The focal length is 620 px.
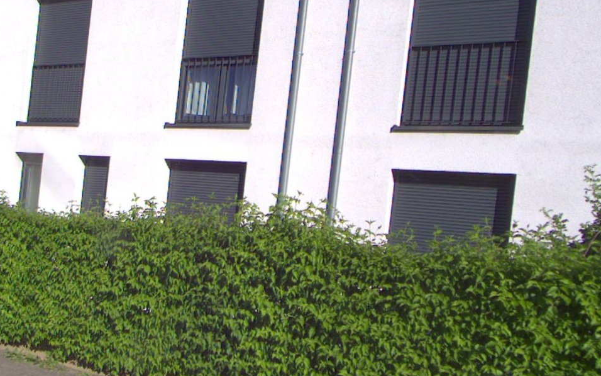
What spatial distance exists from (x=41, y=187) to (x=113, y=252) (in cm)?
559

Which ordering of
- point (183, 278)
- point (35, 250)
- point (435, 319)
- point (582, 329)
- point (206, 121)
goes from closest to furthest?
1. point (582, 329)
2. point (435, 319)
3. point (183, 278)
4. point (35, 250)
5. point (206, 121)

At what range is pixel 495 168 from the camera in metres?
8.02

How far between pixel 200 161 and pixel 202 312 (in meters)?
4.50

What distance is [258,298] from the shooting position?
4.88 m

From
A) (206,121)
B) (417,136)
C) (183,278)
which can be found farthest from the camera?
(206,121)

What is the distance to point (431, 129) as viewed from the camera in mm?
8262

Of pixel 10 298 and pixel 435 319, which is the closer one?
pixel 435 319

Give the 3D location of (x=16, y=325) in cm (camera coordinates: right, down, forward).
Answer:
(-301, 139, 611)

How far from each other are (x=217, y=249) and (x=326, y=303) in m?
1.04

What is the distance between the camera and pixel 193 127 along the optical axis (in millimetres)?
9459

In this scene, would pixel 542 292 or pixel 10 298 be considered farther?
pixel 10 298

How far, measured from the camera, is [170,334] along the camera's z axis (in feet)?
17.3

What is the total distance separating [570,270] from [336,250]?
59.6 inches

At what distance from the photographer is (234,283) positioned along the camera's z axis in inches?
198

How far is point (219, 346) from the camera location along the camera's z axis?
16.4 feet

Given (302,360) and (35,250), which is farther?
(35,250)

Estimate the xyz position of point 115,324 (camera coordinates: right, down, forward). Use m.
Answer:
(-1.68, 1.20, 5.43)

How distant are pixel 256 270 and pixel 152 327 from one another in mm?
1145

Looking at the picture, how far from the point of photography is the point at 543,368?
423 centimetres

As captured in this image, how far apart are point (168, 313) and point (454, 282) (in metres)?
2.38

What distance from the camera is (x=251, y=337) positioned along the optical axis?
4967 mm

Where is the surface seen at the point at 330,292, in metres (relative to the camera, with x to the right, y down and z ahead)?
(0.21, 0.76, 4.70)
